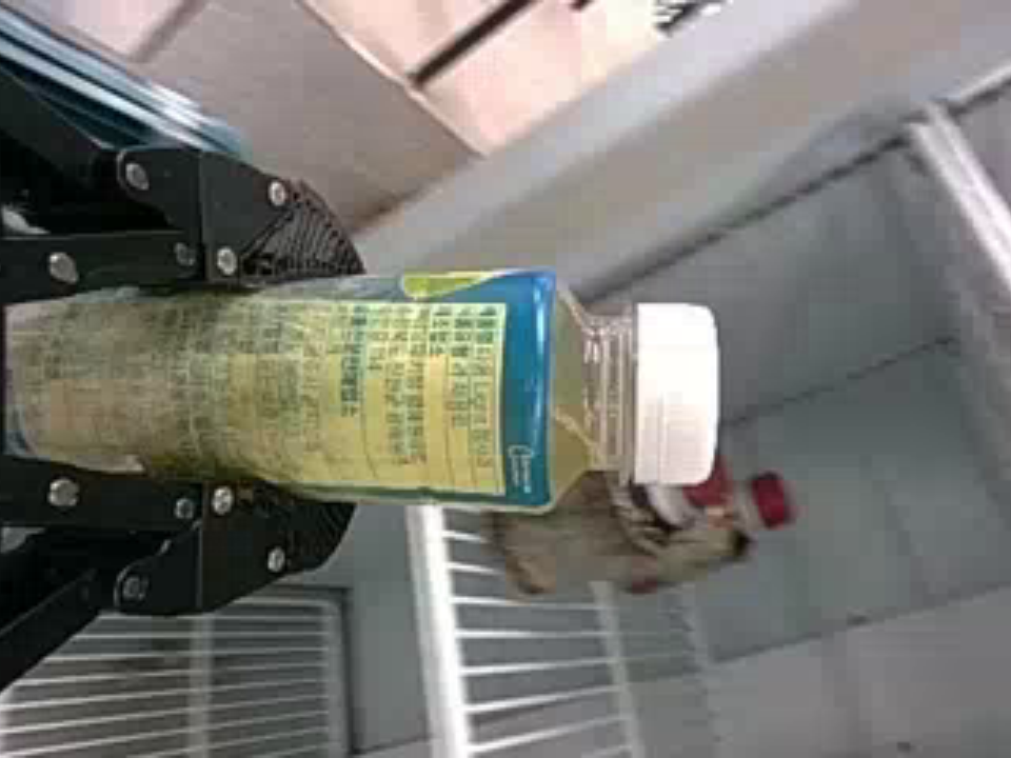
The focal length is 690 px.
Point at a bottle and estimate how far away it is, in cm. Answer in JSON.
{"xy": [418, 386], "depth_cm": 13.7}
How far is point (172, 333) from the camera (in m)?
0.145
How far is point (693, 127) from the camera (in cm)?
29.5
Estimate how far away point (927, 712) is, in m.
0.499
